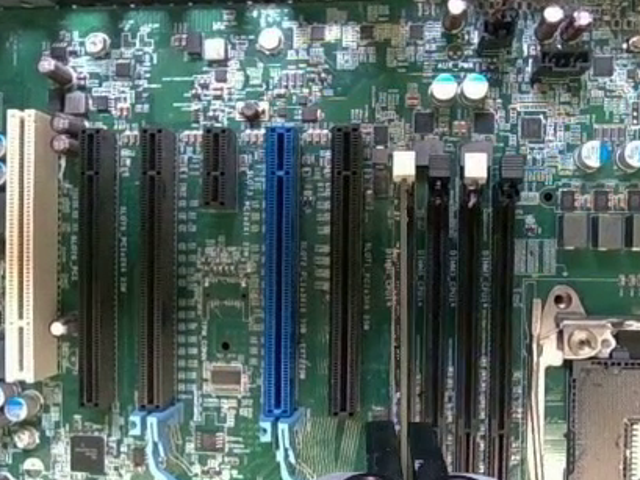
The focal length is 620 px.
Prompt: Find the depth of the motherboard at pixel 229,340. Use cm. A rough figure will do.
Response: Roughly 20 cm.

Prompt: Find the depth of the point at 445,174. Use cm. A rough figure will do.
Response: Roughly 18 cm.

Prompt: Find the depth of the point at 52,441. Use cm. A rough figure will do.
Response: Roughly 21 cm.

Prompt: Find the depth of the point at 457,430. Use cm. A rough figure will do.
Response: Roughly 19 cm.

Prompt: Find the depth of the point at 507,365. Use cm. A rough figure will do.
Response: Roughly 19 cm.

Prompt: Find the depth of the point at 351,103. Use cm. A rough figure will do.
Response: Roughly 20 cm.

